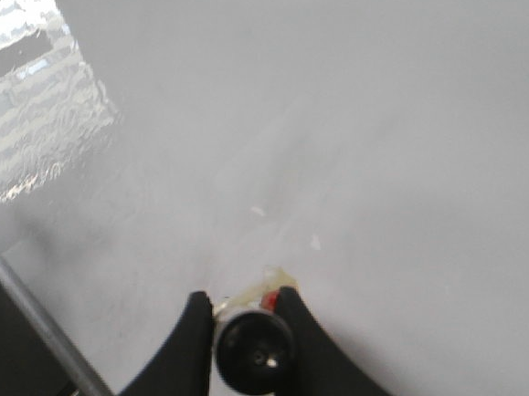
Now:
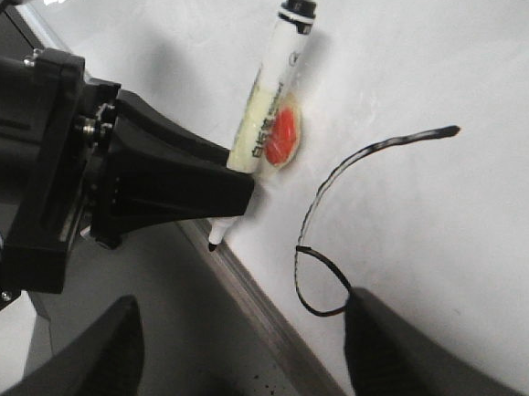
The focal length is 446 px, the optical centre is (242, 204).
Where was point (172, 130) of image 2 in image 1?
moved
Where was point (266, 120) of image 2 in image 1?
moved
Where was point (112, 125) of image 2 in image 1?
moved
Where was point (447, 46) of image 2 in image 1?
[247, 227]
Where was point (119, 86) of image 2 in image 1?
moved
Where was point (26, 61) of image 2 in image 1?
moved
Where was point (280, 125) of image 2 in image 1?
moved
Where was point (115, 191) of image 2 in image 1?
moved
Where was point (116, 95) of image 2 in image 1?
moved
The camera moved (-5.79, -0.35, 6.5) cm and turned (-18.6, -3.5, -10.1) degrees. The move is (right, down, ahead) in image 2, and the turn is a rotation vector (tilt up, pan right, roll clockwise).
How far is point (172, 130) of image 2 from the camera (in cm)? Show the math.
Same point in image 1: it moved, so can't triangulate
Depth ≈ 20.6 cm
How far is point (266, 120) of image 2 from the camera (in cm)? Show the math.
Same point in image 1: it moved, so can't triangulate
Depth ≈ 21.2 cm
